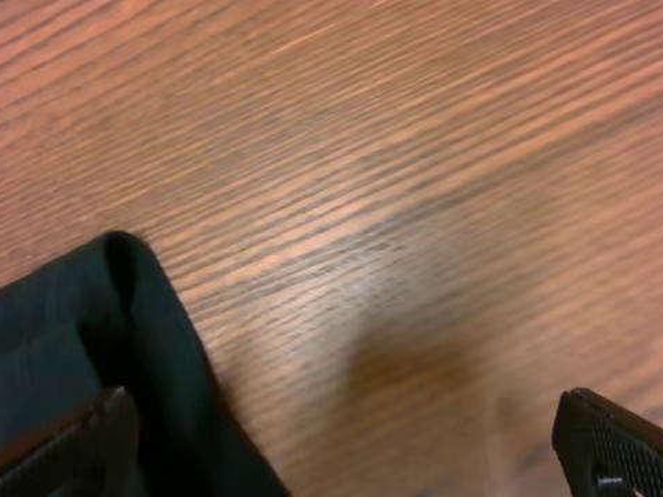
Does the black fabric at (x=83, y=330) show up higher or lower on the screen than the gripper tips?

Higher.

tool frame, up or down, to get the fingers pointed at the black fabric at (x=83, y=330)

Down.

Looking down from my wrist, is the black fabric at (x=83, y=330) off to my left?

Yep.

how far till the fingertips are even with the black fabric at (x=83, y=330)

Approx. 6.2 centimeters.

